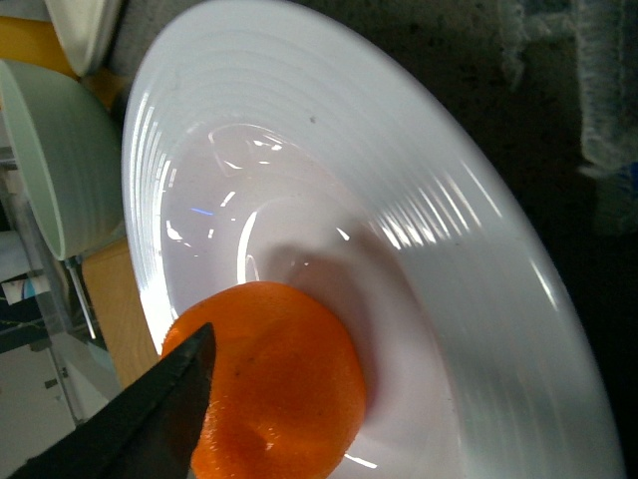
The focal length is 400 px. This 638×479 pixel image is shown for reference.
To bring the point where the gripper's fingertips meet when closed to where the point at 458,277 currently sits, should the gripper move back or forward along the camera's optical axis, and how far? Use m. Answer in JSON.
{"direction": "back", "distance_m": 0.031}

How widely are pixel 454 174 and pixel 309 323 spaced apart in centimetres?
7.5

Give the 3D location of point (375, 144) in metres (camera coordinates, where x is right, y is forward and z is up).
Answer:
(0.011, 0.075, 0.019)

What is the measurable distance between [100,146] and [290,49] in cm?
20.0

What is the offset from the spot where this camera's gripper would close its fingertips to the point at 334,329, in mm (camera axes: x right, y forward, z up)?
(-3, 30, -6)

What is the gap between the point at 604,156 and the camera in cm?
5.1

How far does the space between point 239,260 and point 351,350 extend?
0.07 meters

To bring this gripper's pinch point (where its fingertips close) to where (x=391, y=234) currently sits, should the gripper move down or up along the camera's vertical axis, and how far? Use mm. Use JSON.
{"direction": "up", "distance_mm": 25}

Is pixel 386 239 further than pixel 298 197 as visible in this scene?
No

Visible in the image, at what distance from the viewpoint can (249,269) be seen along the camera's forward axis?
0.17m

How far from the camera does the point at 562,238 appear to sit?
0.08 m

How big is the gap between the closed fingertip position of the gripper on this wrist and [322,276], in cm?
4.1

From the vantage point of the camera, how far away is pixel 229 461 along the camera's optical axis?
0.10 meters

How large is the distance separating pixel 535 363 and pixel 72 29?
0.979ft

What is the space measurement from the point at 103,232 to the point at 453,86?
24.6 cm

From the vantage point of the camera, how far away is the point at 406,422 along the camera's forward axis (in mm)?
126

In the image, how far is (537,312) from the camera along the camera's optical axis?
5.9 centimetres

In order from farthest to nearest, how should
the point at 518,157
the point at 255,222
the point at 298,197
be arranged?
1. the point at 255,222
2. the point at 298,197
3. the point at 518,157

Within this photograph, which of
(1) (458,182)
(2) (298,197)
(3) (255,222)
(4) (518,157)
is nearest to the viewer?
(1) (458,182)

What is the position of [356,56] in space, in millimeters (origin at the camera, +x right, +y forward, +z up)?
(7, 72, 34)

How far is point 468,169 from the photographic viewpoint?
0.201 ft

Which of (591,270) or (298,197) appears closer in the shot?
(591,270)

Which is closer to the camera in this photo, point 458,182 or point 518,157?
point 458,182

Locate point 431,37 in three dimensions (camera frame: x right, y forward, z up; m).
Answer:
(0.026, 0.091, 0.048)

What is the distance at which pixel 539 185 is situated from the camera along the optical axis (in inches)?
3.27

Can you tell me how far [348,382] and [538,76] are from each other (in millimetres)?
96

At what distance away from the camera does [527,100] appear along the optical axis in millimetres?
80
